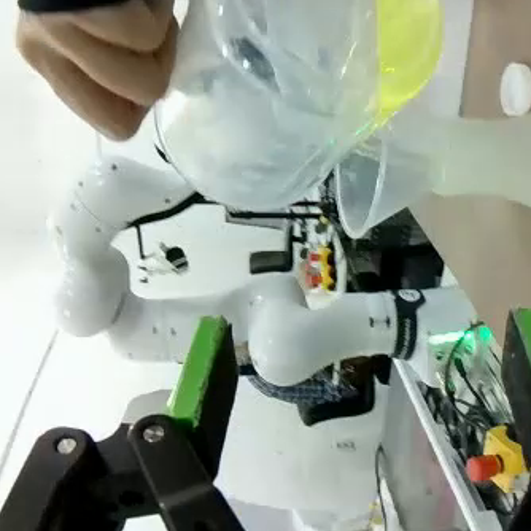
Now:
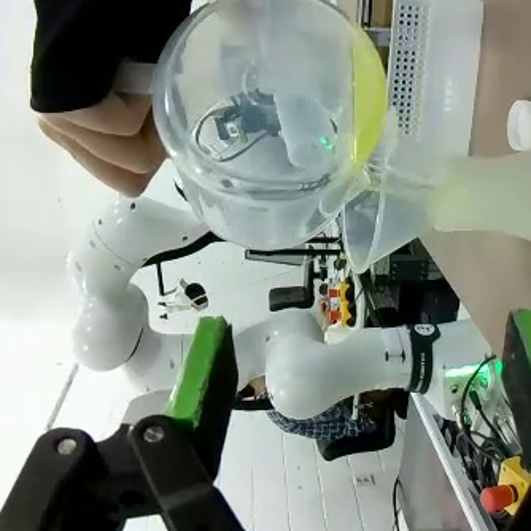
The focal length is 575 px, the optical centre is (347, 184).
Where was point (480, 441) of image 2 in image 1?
[465, 409]
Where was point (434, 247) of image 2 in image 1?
[421, 212]
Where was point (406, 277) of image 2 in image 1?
[387, 242]
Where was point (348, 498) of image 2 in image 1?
[328, 463]
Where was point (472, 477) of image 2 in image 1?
[456, 446]
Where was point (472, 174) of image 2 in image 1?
[472, 136]
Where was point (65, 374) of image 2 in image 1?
[46, 340]
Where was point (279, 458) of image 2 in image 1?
[259, 422]
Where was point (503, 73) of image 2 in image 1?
[496, 35]
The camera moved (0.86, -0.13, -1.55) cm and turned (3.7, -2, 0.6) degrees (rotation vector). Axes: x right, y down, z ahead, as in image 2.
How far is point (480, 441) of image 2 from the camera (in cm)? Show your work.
In image 1: (465, 409)
Lens distortion: too large to triangulate
Estimated depth ≈ 92.0 cm
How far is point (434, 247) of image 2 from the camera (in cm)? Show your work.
In image 1: (421, 212)
Lens distortion: small
With the camera's turn undone = (421, 212) rotated by (-3.7, 2, -0.6) degrees = (442, 249)
Shift in x = 442 - 434 = 8 px, too small to triangulate
Estimated depth ≈ 89.1 cm
